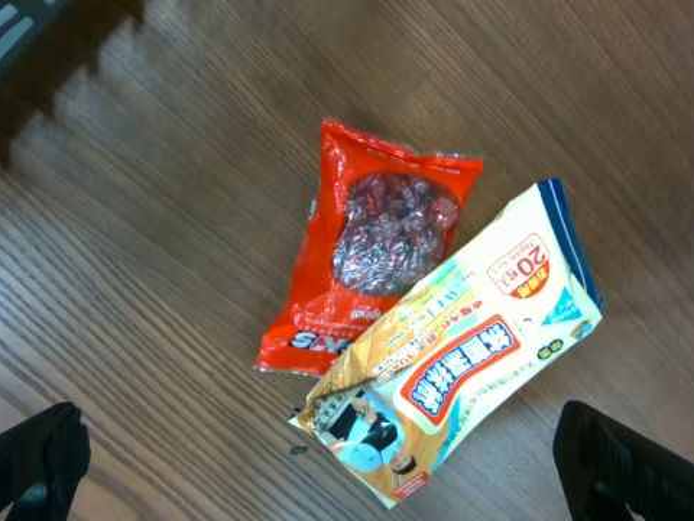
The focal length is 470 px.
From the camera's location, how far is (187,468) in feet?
1.03

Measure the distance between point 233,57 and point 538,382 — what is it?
31.7cm

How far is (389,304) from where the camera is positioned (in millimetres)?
292

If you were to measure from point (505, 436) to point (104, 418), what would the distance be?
292 millimetres

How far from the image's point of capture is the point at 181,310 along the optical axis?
0.29 metres

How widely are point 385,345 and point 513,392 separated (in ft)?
0.46

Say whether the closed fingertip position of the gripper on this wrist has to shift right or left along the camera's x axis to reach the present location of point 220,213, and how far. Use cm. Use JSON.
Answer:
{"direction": "left", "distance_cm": 7.3}

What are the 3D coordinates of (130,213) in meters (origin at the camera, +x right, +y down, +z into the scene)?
(-0.131, -0.028, 0.276)

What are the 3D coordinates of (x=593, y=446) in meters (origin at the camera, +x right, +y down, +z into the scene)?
(0.043, 0.033, 0.084)

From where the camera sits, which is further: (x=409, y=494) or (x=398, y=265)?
(x=409, y=494)

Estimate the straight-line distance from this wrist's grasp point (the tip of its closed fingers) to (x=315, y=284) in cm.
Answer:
18.9

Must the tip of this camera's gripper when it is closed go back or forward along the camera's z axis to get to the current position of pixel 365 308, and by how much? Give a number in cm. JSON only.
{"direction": "forward", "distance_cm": 19.4}

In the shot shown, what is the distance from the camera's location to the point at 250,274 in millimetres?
300

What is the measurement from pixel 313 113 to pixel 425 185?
0.272 feet

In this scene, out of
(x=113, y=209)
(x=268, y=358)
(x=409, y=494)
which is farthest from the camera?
(x=409, y=494)

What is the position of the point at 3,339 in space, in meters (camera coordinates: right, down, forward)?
(-0.209, 0.048, 0.273)

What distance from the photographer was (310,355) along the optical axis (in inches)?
11.80

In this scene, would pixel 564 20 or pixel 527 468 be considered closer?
pixel 564 20

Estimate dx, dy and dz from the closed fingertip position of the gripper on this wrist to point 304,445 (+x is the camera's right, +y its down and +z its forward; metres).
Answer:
(-0.025, 0.097, 0.237)

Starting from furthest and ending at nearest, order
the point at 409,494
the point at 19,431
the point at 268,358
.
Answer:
the point at 409,494
the point at 268,358
the point at 19,431

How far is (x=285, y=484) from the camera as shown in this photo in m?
0.33

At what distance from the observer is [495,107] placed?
31.8 centimetres

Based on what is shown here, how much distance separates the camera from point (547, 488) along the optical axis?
1.275 feet

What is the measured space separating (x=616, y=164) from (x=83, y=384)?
0.40m

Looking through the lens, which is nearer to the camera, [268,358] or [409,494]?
[268,358]

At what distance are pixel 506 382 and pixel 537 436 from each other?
0.08 metres

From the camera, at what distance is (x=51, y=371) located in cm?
28.2
